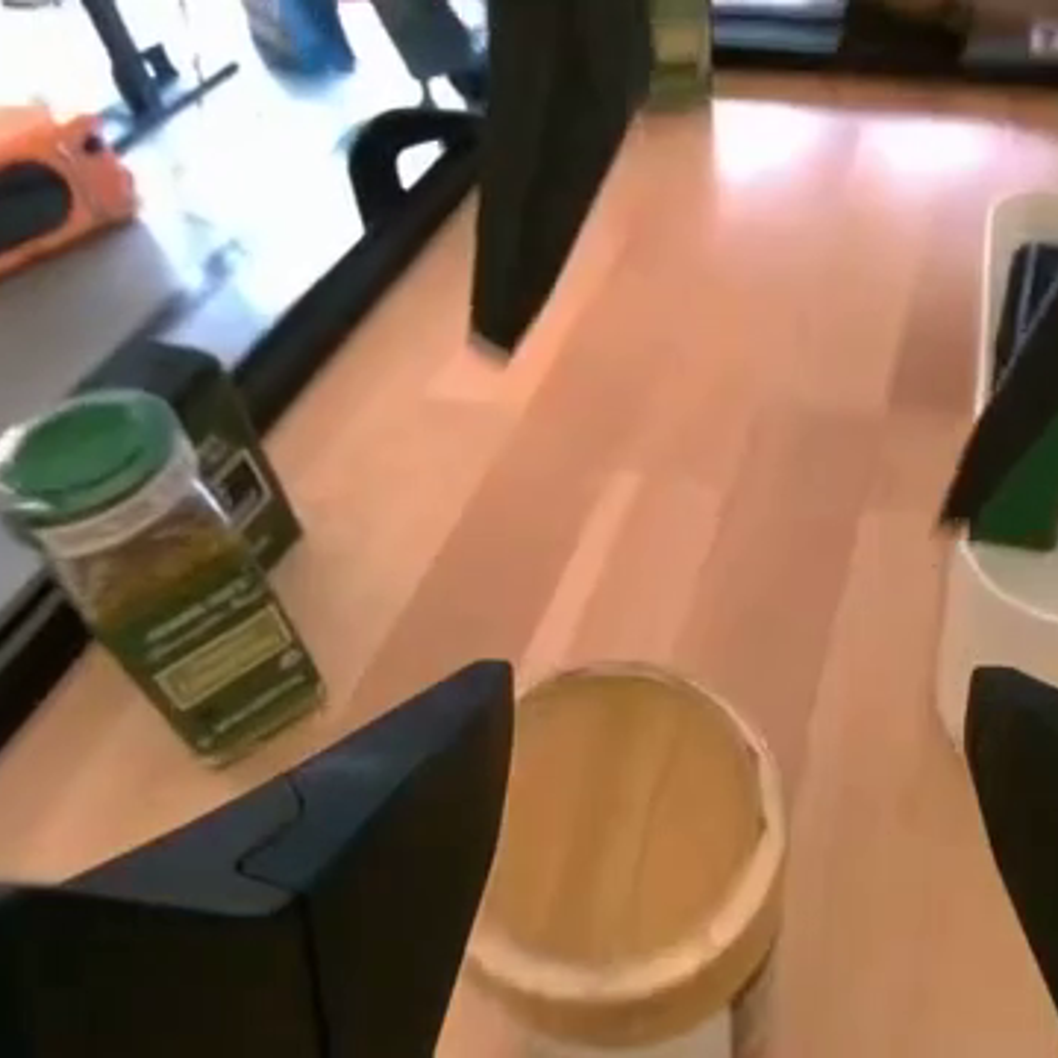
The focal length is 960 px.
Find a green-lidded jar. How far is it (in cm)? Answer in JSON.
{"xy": [92, 480], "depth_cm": 21.9}
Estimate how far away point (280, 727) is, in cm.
29.3
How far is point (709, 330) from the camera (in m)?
0.42
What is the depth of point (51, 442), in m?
0.23
